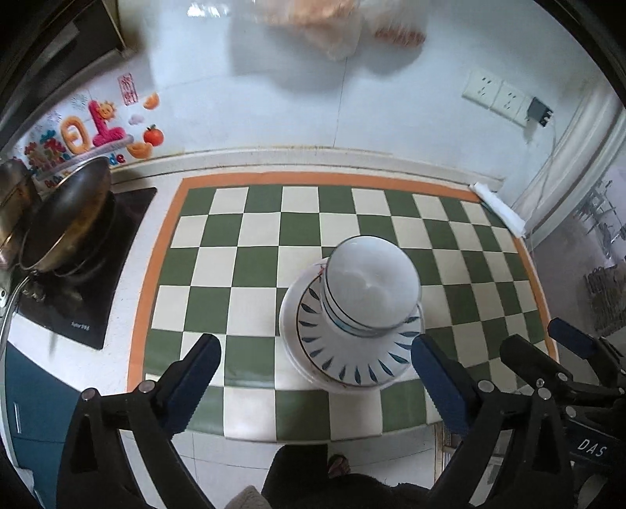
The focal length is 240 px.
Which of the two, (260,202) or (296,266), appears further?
(260,202)

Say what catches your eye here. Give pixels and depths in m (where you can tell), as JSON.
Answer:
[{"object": "frying pan", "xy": [67, 219]}, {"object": "black cooktop", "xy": [117, 243], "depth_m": 0.399}, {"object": "folded white cloth", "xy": [499, 208], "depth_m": 0.512}, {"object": "top plate", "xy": [352, 360], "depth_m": 0.306}]

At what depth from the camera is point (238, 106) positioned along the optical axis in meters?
0.411

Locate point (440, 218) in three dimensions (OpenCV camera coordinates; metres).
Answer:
(0.287, -0.106, 0.489)

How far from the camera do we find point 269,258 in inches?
16.00

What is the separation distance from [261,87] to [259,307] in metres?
0.422

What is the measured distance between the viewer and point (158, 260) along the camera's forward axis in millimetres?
389

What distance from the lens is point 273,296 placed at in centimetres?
37.2

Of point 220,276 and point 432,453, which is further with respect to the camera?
point 432,453

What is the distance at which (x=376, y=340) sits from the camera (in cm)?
32.4

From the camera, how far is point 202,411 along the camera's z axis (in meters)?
0.273

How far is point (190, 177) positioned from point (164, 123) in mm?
159

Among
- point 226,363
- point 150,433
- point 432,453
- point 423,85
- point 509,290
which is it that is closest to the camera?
point 150,433

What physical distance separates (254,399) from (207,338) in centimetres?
24.8

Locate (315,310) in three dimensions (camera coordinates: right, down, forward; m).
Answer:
(0.002, 0.065, 0.338)

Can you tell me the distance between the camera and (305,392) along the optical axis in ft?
0.993

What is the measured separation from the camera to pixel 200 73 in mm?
326
